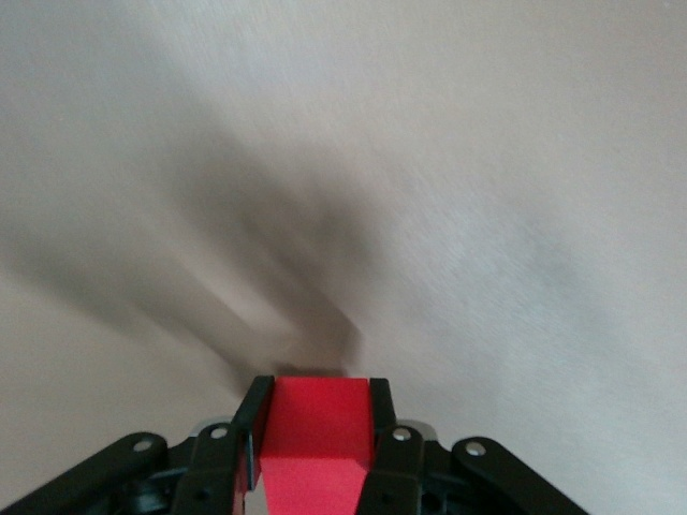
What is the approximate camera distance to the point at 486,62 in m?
0.129

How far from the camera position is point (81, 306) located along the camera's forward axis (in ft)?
0.510

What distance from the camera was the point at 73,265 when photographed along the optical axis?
15.0 centimetres

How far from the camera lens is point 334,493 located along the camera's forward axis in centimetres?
12.4

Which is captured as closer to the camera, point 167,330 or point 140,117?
point 140,117

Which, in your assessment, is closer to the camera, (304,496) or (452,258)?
(304,496)

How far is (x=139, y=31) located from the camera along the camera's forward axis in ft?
0.412

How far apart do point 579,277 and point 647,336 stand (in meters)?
0.043

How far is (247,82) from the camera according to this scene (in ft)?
0.424

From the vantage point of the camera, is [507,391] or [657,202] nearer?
[657,202]

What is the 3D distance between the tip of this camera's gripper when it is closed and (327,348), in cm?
2.8

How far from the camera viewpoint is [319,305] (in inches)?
6.22

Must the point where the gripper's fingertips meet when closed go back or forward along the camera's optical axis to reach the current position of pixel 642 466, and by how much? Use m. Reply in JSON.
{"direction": "forward", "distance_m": 0.027}

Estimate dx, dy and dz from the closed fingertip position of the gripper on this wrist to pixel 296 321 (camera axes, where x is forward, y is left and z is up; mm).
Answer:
(-4, 9, 40)

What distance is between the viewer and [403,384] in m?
0.170

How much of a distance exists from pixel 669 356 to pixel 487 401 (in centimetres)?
7.6

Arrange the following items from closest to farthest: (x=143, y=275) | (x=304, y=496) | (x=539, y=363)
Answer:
(x=304, y=496), (x=143, y=275), (x=539, y=363)

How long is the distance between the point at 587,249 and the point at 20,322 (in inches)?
8.31

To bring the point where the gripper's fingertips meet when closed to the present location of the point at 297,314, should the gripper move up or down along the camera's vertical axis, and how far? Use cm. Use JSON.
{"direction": "up", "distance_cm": 4.2}

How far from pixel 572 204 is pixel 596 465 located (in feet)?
0.421

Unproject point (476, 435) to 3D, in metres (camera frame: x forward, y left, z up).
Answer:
(0.182, -0.057, -0.076)

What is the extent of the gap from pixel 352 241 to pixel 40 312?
0.118 m

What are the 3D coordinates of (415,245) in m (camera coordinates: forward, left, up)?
(0.148, -0.025, 0.006)

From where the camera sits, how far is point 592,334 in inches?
6.48

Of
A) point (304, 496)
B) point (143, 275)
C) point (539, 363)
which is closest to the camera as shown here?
point (304, 496)

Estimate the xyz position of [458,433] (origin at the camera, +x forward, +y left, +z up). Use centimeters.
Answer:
(18.1, -4.9, -7.5)
